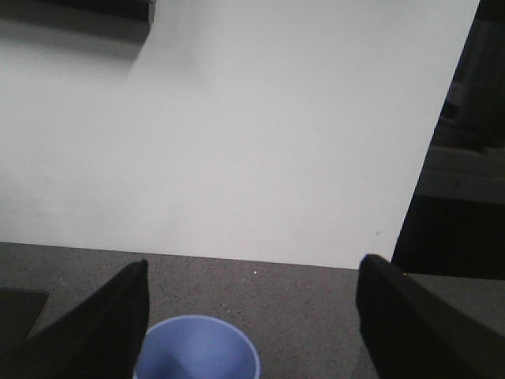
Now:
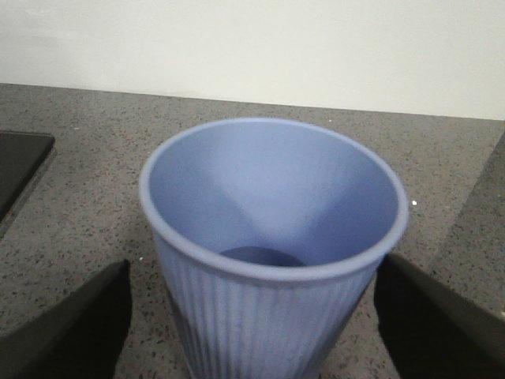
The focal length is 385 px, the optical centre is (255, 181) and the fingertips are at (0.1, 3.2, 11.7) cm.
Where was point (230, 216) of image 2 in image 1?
[179, 371]
